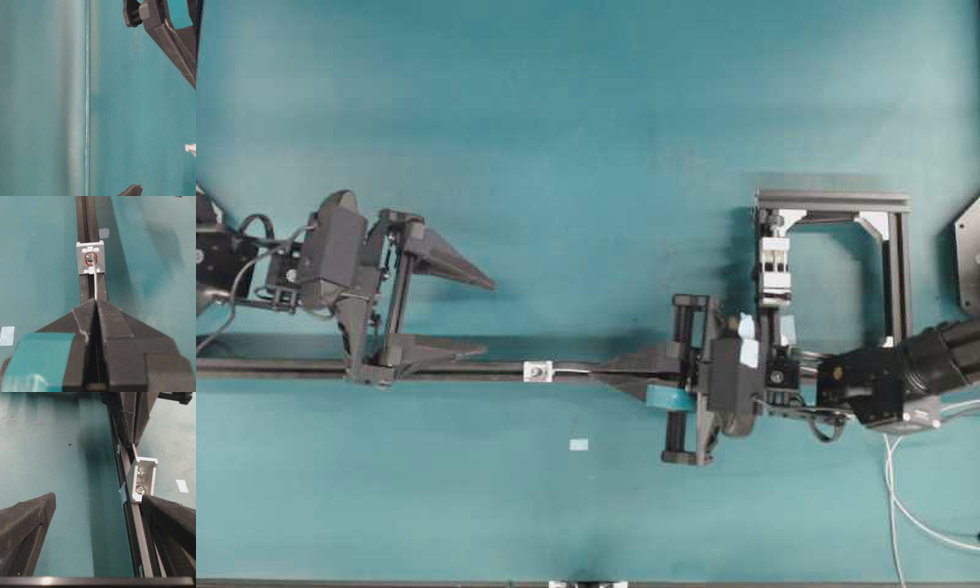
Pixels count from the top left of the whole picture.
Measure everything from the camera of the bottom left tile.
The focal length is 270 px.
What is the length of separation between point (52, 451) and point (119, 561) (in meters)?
0.140

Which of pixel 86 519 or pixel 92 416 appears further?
pixel 92 416

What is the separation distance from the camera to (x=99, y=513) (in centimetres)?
25.1

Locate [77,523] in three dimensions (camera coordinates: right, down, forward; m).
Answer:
(-0.019, 0.030, 0.240)

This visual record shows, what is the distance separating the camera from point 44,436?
0.302 meters

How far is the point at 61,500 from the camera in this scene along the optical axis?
0.828 feet

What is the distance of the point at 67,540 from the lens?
0.227 m

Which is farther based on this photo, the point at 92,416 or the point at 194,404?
the point at 194,404

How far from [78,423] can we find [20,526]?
23.7 cm

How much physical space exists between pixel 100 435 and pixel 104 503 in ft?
0.329

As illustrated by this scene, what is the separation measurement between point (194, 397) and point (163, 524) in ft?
1.180

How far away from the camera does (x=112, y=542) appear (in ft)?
0.768

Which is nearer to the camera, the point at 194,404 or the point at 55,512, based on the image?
the point at 55,512

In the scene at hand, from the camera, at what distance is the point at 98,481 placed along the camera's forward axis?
0.903 feet

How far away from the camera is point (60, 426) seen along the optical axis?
318 millimetres

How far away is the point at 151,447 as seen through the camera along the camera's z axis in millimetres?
324

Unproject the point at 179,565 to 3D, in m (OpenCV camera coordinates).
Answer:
(0.038, 0.036, 0.125)
